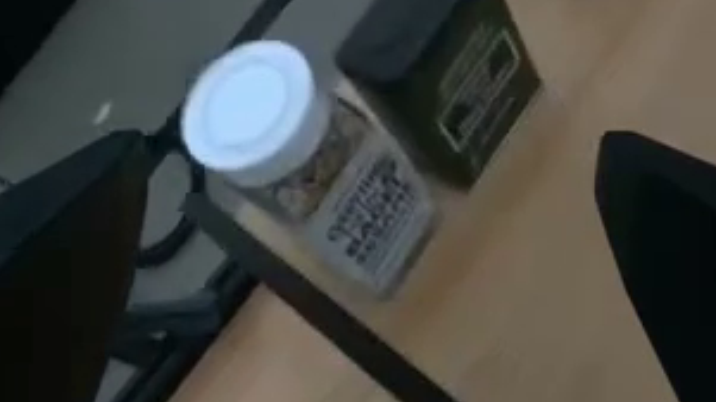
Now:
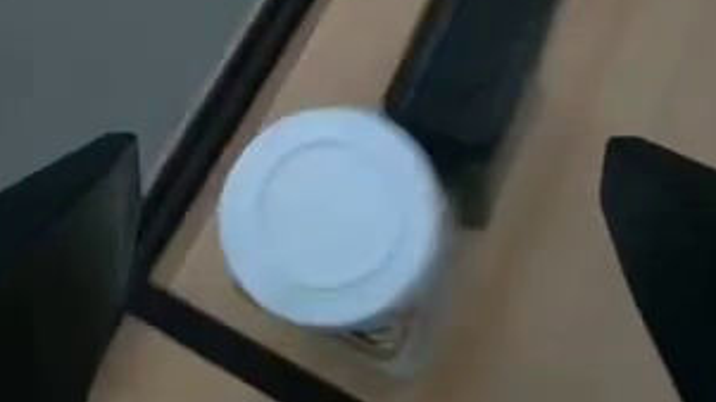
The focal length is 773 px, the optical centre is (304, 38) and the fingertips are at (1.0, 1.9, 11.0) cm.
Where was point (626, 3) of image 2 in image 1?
[633, 17]
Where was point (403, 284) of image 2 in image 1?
[284, 139]
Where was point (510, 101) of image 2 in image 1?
[425, 55]
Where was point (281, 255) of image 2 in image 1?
[214, 128]
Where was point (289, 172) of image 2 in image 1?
[231, 76]
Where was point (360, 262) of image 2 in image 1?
[258, 129]
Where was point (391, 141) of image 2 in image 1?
[297, 59]
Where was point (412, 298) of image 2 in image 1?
[299, 163]
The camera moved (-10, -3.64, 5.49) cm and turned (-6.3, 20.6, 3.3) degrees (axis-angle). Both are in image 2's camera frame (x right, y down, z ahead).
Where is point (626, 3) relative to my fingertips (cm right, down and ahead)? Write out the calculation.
Match in image 1: (633, 17)
Lens distortion: small
Without the rotation = (633, 17) rotated by (6.3, -20.6, -3.3) degrees = (335, -74)
Shift in x = 335 - 626 = -291 px
Pixels from centre = 335 - 304 = 31 px
Depth = (focal length * move right - pixels from centre * move ahead) / shift = (773 * (-10) - 31 * 5.49) / (-291) = (-7730 - 170.19) / (-291) = -7900.19 / (-291) = 27.1 cm
Right of the camera = (x - centre x) * depth / focal length = (626 - 304) * 27.1 / 773 = 11.3 cm
Down from the camera = (y - centre y) * depth / focal length = (3 - 38) * 27.1 / 773 = -1.2 cm
From the fingertips = (right, down, depth) - fingertips = (11.3, -1.2, 27.1) - (1.0, 1.9, 11.0) = (10.3, -3.1, 16.1) cm
Would closing now pinch that exact spot? no
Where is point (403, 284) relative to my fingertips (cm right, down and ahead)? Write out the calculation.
Match in image 1: (284, 139)
Lens distortion: small
Without the rotation = (284, 139) rotated by (6.3, -20.6, -3.3) degrees = (-4, 67)
Shift in x = -4 - 403 = -407 px
Pixels from centre = -4 - 304 = -308 px
Depth = (focal length * move right - pixels from centre * move ahead) / shift = (773 * (-10) - (-308) * 5.49) / (-407) = (-7730 - (-1690.92)) / (-407) = -6039.08 / (-407) = 14.8 cm
Right of the camera = (x - centre x) * depth / focal length = (403 - 304) * 14.8 / 773 = 1.9 cm
Down from the camera = (y - centre y) * depth / focal length = (284 - 38) * 14.8 / 773 = 4.7 cm
From the fingertips = (right, down, depth) - fingertips = (1.9, 4.7, 14.8) - (1.0, 1.9, 11.0) = (0.9, 2.8, 3.8) cm
Would closing now pinch that exact spot? no
